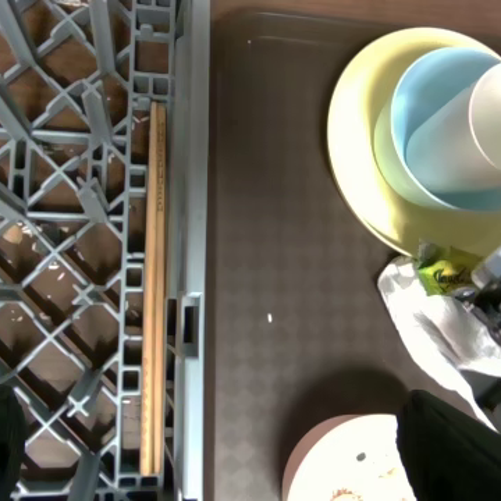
> Fingertips to the light blue bowl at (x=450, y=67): how far? Measure in mm. Digits only.
323
> In which lateral direction, left or right, does the white cup sit relative to the gripper?
right
> In the gripper's frame of reference, is the white cup up or down from the jaws' axis, and how much? Measure in mm. Digits only. Count down as positive.
-14
> Still short of the white cup after the jaws advance 470 mm straight ahead? Reply YES or NO.
NO
